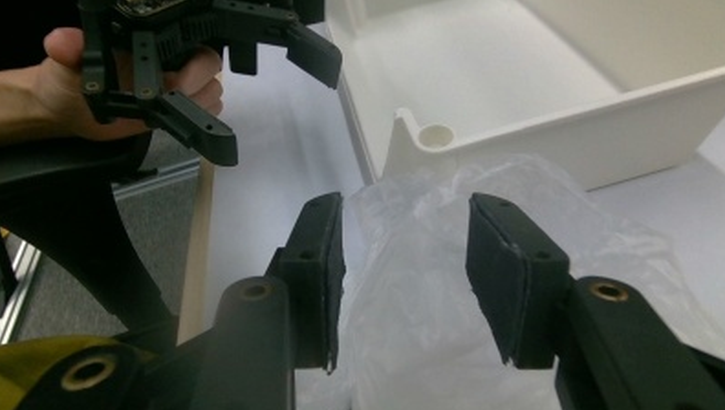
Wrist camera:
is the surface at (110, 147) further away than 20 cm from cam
Yes.
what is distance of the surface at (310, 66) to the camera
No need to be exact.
24 cm.
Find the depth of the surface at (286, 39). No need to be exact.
23 cm.
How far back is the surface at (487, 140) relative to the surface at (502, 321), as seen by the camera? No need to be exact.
9 cm.
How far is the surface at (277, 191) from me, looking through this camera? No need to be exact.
29 cm.
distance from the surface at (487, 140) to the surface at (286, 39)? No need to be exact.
14 cm.
